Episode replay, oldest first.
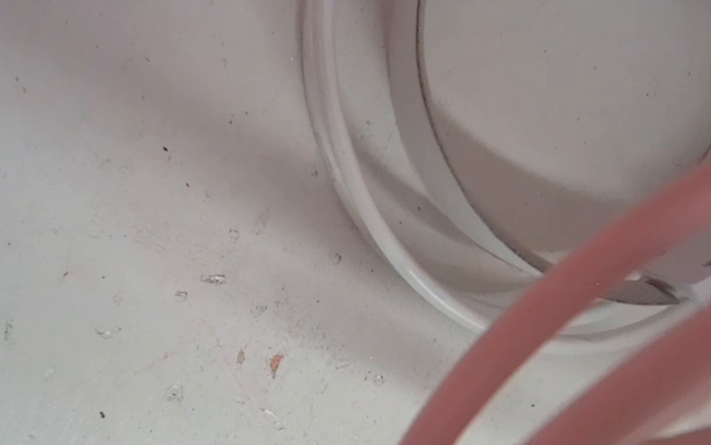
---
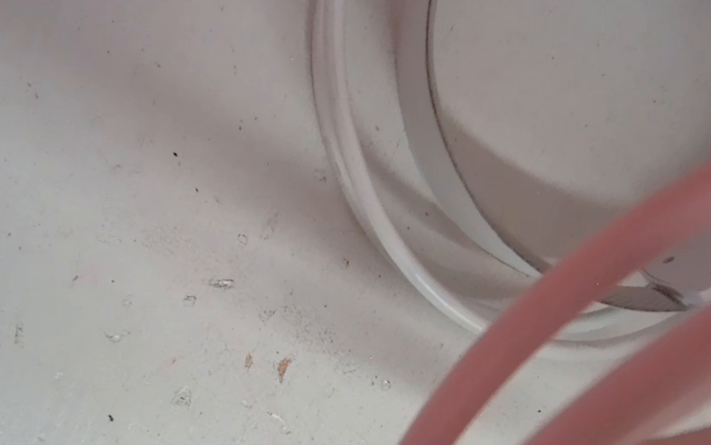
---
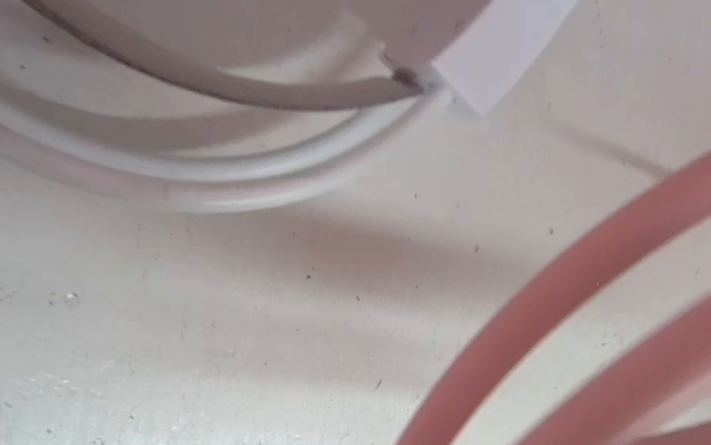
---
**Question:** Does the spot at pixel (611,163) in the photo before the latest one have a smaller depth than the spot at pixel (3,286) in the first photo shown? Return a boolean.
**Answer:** False

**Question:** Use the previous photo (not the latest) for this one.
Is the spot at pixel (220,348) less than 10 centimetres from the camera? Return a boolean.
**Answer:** False

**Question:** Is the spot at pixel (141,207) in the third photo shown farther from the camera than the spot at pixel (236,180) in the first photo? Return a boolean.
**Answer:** False

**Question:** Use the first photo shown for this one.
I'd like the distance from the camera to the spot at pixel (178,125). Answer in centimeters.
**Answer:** 19.8

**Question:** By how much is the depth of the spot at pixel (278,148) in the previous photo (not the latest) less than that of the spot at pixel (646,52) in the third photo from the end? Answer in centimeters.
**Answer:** 4.4

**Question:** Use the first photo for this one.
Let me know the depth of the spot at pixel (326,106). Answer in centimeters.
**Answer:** 21.1

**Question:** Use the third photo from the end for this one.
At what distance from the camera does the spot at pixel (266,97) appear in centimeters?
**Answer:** 20.7

